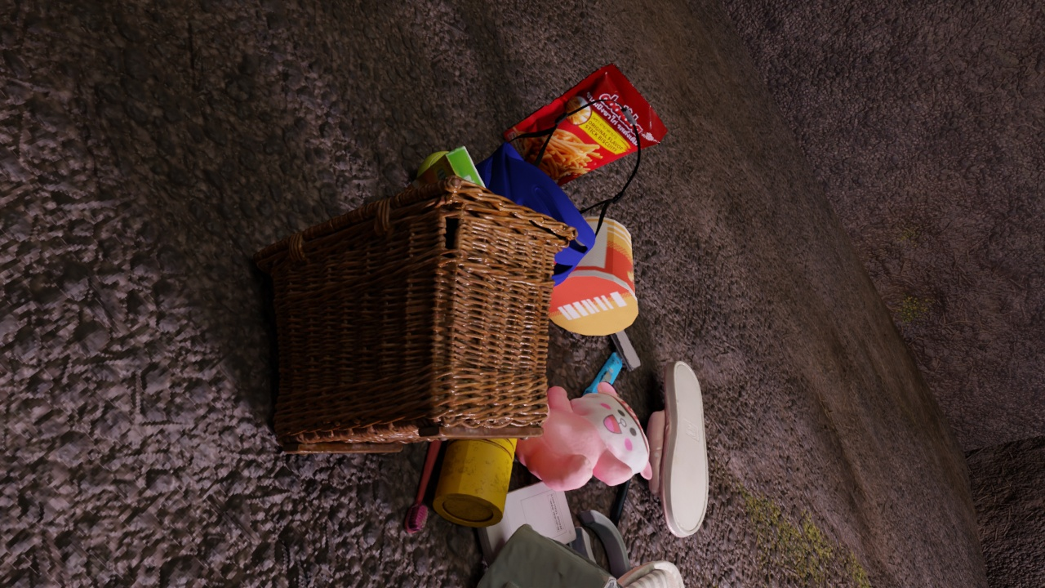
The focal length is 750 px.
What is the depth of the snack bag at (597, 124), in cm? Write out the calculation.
Endpoints: (524, 159), (634, 87)
Real size ≈ 18.4 cm
Size in pixels = √((634 - 524)² + (159 - 87)²) = 131 px
Distance from the camera = focal length × real size / size in pixels = 750 × 18.4 / 131 = 105.3 cm
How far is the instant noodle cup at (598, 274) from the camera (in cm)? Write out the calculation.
Endpoints: (604, 219), (603, 336)
Real size ≈ 15.9 cm
Size in pixels = √((604 - 603)² + (336 - 219)²) = 117 px
Distance from the camera = focal length × real size / size in pixels = 750 × 15.9 / 117 = 101.9 cm
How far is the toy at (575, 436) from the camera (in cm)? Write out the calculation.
Endpoints: (515, 448), (649, 448)
Real size ≈ 16.1 cm
Size in pixels = 649 - 515 = 134 px
Distance from the camera = focal length × real size / size in pixels = 750 × 16.1 / 134 = 90.1 cm
